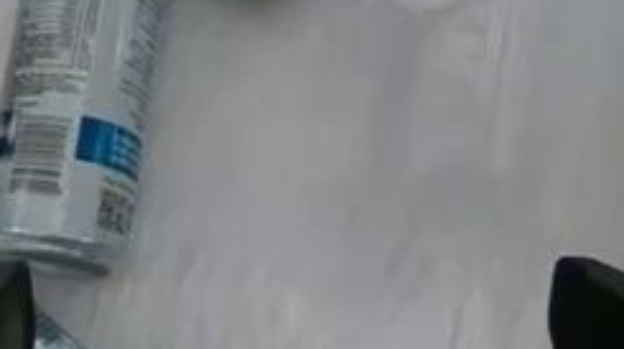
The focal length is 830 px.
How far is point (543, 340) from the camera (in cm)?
33.6
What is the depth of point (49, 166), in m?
0.295
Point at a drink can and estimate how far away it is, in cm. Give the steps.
Position in the image: (70, 128)
Edge pixels: (10, 55), (150, 81)
Size in pixels = √((150 − 10)² + (81 − 55)²) = 142 px
True size ≈ 5.5 cm
Depth = focal length × true size / size in pixels = 830 × 5.5 / 142 = 32.1 cm
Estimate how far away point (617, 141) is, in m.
0.361
